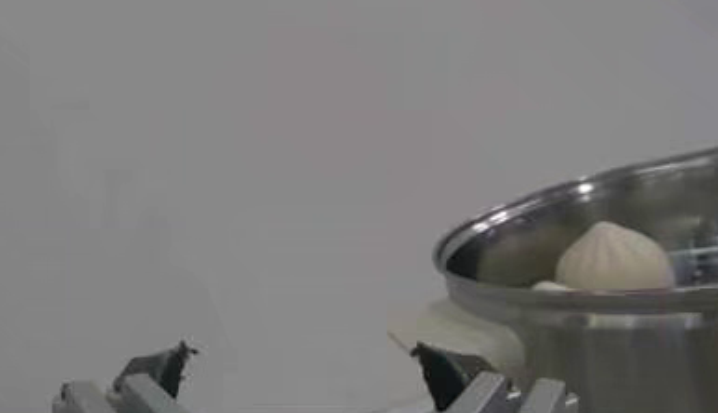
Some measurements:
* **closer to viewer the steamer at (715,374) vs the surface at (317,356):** the steamer at (715,374)
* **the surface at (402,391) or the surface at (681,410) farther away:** the surface at (402,391)
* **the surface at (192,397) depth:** 64 cm
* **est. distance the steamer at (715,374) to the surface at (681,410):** 2 cm
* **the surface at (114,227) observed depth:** 60 cm
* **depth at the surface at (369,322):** 68 cm
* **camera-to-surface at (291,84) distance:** 62 cm
